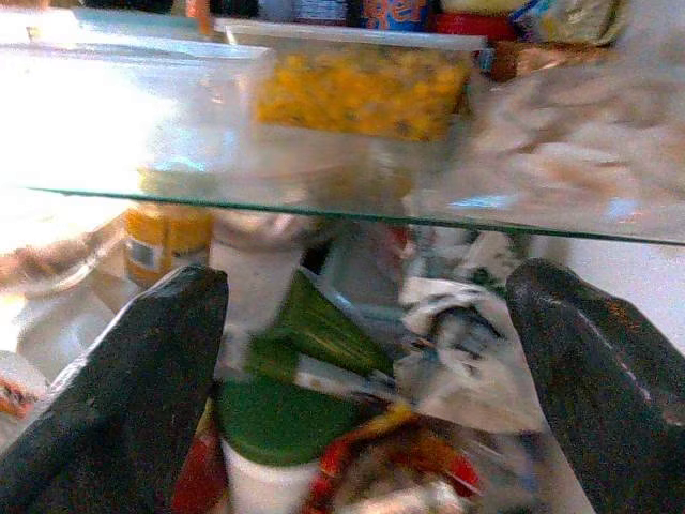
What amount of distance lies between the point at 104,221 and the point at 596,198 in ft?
0.914

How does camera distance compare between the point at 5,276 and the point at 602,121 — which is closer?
the point at 602,121

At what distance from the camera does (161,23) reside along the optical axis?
287 mm

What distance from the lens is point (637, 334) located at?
0.214 feet

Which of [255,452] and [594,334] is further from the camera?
[255,452]

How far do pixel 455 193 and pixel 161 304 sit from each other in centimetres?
12.9

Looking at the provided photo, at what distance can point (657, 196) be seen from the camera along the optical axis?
0.147 metres

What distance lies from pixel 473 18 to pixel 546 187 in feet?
0.762

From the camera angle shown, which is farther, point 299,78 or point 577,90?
point 299,78

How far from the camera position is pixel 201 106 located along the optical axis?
173 mm

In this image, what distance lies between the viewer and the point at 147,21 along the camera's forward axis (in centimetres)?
28.5

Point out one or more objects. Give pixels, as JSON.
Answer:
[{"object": "glass shelf", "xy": [321, 208]}]

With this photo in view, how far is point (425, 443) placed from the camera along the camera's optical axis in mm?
283

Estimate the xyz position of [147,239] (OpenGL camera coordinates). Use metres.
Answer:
(-0.135, 0.010, -0.300)

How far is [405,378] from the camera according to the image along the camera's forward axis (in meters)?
0.286

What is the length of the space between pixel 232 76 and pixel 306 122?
0.368ft

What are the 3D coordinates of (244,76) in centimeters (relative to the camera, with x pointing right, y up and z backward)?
(-3.8, 6.9, -16.8)

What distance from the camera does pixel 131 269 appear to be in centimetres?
31.1
